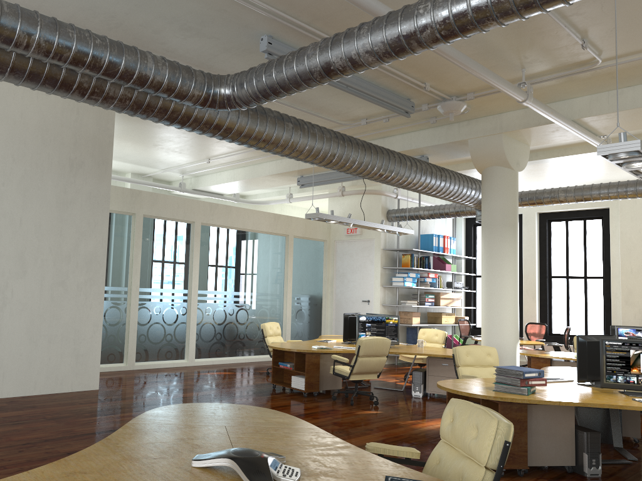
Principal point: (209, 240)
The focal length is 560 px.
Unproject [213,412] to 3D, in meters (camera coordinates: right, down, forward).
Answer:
(0.03, 1.22, 3.96)

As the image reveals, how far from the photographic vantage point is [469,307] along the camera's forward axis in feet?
49.4

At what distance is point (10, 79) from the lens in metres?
4.78

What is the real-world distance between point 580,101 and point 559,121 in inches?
22.8

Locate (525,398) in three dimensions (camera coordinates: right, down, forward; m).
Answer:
(2.89, 1.45, 5.10)

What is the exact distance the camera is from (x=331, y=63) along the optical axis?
4406mm

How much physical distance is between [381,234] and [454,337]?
4.01 meters

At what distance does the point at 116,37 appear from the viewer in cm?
638

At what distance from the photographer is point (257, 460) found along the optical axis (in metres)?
2.62

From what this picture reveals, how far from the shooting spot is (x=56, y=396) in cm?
788

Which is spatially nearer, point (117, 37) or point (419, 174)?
point (117, 37)

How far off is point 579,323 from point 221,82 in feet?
61.7

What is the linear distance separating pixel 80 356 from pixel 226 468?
6.04 m

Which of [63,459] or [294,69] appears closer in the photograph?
[63,459]

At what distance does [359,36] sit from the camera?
165 inches

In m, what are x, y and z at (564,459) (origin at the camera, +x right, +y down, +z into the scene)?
(3.41, 2.11, 5.34)

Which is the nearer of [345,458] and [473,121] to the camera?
[345,458]

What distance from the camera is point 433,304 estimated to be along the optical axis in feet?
45.5

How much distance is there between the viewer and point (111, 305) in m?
10.6

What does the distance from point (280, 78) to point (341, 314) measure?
10337 millimetres

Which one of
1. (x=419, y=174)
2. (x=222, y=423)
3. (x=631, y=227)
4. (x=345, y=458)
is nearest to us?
(x=345, y=458)

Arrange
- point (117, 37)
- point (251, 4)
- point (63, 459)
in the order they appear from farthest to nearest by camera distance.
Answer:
point (117, 37)
point (251, 4)
point (63, 459)

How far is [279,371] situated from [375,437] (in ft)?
10.2
